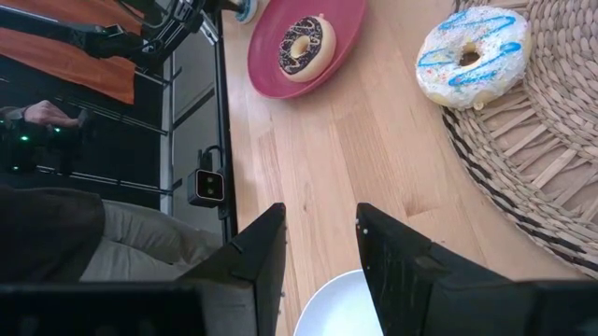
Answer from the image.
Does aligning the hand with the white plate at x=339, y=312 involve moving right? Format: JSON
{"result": true}
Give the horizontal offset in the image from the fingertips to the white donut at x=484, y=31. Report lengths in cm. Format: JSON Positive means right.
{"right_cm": 13.6}
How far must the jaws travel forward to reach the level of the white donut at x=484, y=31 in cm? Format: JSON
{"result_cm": 16.1}
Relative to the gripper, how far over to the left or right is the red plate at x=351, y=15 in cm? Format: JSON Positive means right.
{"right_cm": 5.3}
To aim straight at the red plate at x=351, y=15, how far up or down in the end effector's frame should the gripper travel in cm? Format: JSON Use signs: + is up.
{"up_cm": 9.9}
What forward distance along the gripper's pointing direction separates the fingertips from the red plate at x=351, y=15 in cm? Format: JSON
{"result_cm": 30.7}
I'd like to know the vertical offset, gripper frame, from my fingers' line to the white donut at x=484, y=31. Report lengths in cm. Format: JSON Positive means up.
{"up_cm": 7.3}
